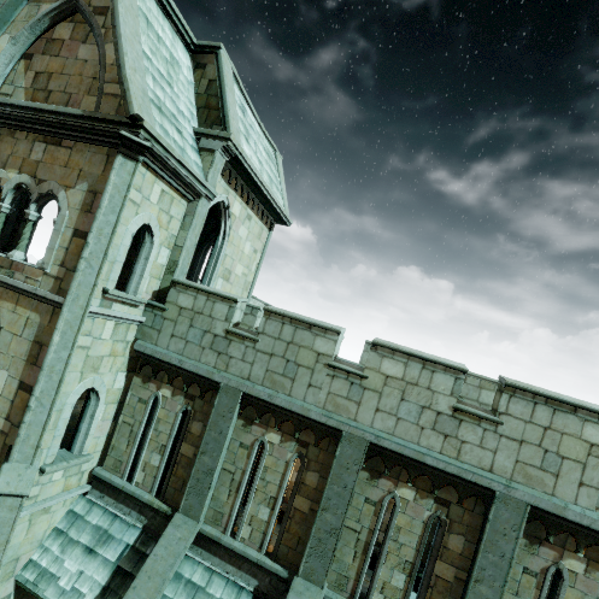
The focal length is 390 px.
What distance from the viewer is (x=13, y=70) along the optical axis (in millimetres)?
10015

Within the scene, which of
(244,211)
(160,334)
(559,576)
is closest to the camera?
(559,576)

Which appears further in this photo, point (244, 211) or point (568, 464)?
point (244, 211)

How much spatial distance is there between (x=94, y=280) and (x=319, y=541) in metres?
7.67

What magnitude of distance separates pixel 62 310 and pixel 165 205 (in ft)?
12.6

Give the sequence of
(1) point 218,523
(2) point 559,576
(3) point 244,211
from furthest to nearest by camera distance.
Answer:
(3) point 244,211 → (1) point 218,523 → (2) point 559,576

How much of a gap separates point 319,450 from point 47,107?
33.6ft

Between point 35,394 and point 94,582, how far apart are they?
15.5 ft

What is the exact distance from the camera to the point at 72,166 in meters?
9.00

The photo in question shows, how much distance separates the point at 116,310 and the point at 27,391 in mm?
2623

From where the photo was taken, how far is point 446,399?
8.37 meters

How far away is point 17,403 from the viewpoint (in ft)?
26.9

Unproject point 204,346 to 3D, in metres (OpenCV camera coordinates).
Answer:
(-2.50, 1.24, 9.88)

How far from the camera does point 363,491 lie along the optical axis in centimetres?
860

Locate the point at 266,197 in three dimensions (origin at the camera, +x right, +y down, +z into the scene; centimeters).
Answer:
(-127, -383, 1464)

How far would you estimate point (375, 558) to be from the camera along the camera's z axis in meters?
11.0

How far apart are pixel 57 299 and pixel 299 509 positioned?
7.28 meters

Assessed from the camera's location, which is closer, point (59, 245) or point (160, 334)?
point (59, 245)

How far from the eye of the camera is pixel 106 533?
9318 millimetres

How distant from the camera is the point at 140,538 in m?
9.27

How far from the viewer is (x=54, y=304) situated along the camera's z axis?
8.39 meters

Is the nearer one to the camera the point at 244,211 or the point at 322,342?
the point at 322,342

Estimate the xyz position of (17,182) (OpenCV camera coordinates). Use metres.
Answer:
(-7.01, -2.88, 9.29)
